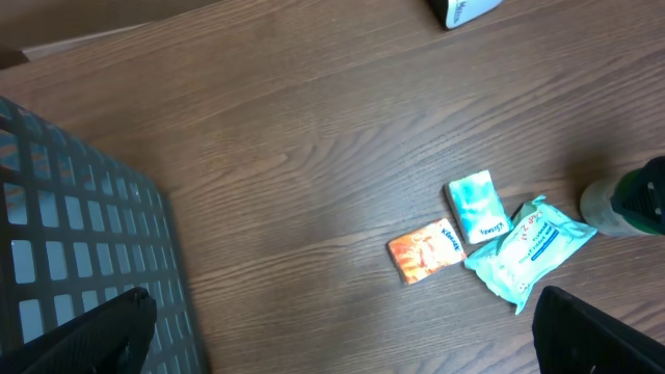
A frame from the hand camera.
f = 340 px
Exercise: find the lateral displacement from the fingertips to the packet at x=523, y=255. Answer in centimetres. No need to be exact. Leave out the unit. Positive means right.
21
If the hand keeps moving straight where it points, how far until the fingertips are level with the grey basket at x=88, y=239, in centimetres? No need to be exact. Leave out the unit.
14
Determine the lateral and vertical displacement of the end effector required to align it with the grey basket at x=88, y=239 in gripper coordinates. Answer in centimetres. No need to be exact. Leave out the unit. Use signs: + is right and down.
(-19, 8)
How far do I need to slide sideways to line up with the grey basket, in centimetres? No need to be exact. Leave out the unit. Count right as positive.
-19
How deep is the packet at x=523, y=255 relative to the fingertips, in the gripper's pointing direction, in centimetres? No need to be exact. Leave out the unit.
23
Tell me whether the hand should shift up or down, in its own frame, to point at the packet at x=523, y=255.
down
